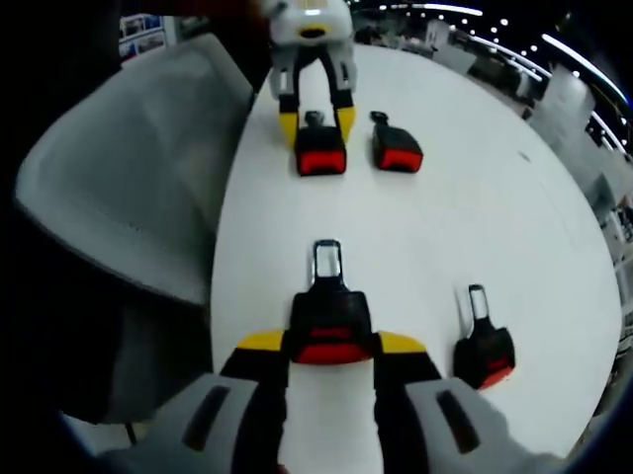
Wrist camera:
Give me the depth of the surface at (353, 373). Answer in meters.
0.119
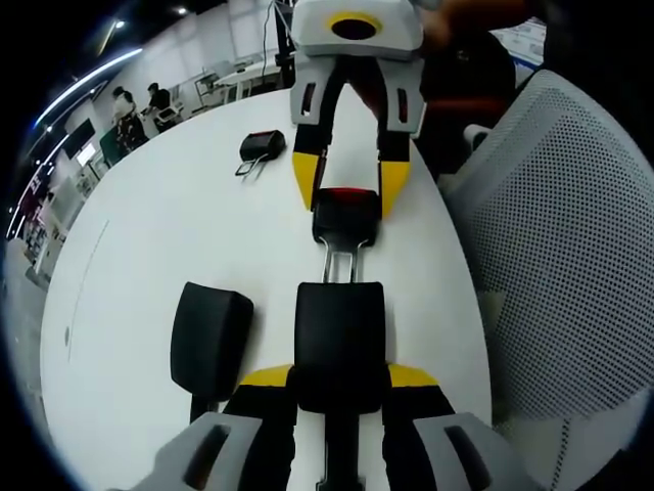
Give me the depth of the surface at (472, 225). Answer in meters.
0.175
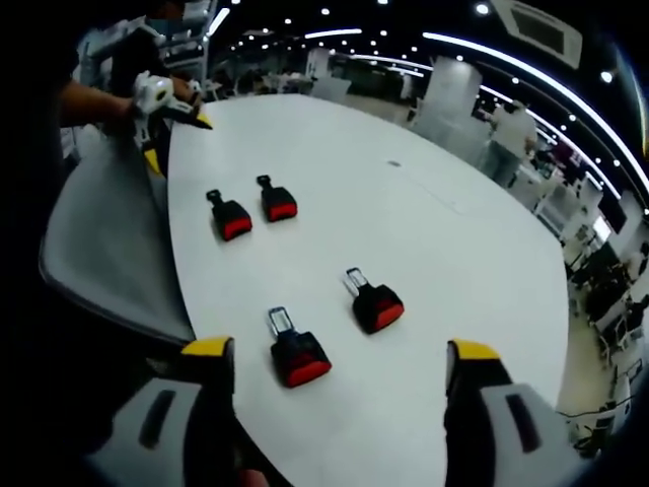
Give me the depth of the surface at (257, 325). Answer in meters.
0.220
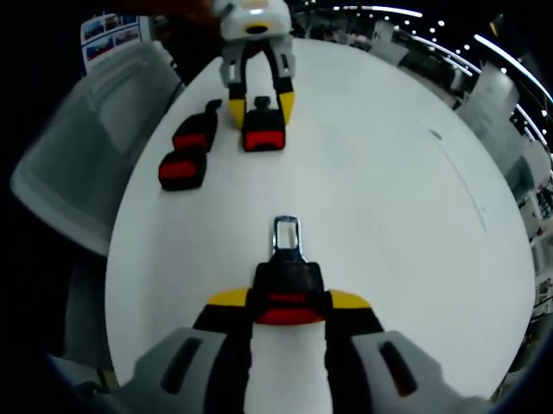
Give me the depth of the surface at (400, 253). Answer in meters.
0.155
